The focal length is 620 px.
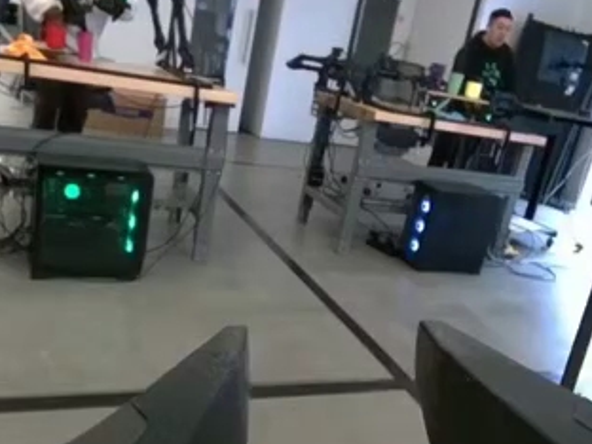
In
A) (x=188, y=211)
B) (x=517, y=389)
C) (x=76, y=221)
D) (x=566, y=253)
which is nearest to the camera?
(x=517, y=389)

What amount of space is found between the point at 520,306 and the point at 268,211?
1.575 metres

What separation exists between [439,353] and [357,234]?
11.902 feet

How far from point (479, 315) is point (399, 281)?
42.4 centimetres

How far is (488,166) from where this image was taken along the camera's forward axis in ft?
11.995

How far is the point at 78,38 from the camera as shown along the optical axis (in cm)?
258.9

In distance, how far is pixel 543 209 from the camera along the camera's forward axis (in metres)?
5.071

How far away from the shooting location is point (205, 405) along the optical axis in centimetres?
7.2

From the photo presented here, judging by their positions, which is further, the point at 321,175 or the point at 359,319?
the point at 321,175

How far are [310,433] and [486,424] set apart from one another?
1.773m

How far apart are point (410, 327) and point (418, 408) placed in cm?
64.7

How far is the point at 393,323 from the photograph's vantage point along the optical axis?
2610 mm

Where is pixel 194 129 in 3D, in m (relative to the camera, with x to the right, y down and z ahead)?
(-0.463, -0.416, 2.795)

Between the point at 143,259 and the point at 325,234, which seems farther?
the point at 325,234

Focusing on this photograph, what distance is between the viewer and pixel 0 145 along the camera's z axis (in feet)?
7.518

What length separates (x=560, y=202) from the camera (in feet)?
16.719

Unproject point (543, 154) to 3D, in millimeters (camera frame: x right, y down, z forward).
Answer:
(1691, -458, 4281)

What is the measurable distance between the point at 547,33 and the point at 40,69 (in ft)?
10.484

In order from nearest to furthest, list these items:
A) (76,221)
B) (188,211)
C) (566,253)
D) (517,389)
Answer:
(517,389) → (76,221) → (188,211) → (566,253)

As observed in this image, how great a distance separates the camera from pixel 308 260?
124.78 inches

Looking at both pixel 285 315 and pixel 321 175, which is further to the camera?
pixel 321 175

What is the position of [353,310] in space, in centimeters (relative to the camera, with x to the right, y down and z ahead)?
(24.8, 38.3, 266.2)

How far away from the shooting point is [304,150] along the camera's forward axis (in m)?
5.585
